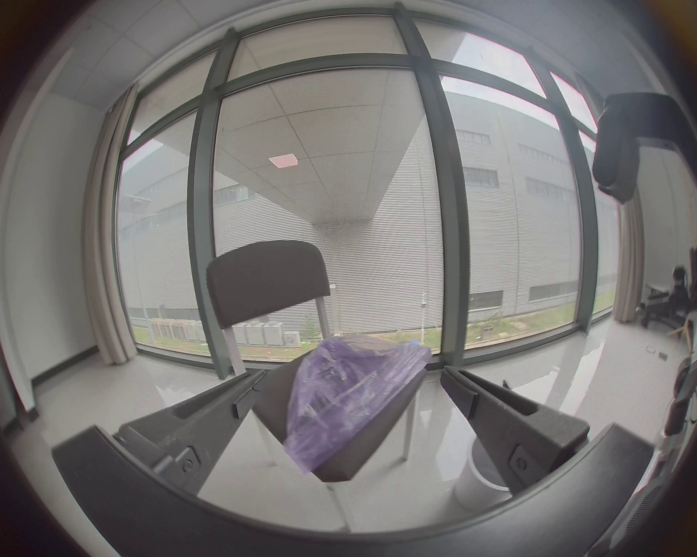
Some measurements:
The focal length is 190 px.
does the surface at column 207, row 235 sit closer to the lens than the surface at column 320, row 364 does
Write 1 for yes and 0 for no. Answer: 0
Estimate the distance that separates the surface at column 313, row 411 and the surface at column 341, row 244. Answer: 83.9cm
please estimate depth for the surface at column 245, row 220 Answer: 102.8cm
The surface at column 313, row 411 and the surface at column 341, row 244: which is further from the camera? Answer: The surface at column 341, row 244
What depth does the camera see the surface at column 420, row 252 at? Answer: 100.2cm
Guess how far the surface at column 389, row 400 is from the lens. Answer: 34.0cm
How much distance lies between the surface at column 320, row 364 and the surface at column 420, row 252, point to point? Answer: 81.3cm
